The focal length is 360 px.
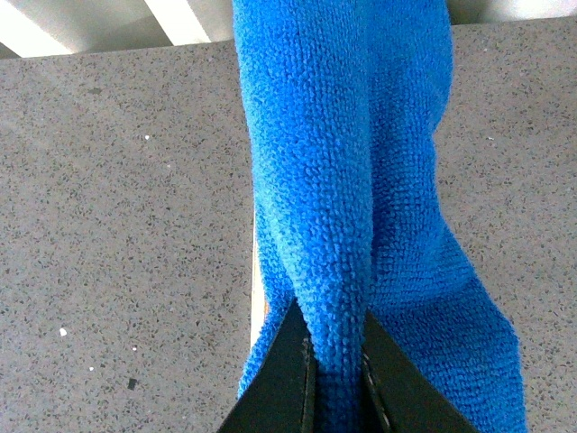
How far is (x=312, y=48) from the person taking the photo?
9.3 centimetres

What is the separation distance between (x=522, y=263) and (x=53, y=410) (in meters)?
0.353

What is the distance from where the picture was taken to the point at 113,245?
0.946ft

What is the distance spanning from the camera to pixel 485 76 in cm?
28.9

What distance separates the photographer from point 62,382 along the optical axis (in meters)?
0.266

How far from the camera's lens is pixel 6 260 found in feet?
0.976

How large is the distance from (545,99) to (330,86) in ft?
0.901

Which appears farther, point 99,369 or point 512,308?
point 99,369

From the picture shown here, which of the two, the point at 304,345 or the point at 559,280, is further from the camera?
the point at 559,280

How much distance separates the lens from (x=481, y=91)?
0.286 meters

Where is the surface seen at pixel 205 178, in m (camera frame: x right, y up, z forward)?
(-0.068, 0.036, 0.293)

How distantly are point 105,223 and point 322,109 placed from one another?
26.3cm

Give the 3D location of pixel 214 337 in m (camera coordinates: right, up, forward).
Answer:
(-0.054, -0.083, 0.259)

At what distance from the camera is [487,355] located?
10.0 cm

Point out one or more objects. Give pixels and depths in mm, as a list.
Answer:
- desktop (118, 225): 292 mm
- towel (343, 179): 80 mm

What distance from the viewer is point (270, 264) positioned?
3.47 inches

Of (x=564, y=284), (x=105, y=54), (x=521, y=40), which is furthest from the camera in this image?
(x=105, y=54)
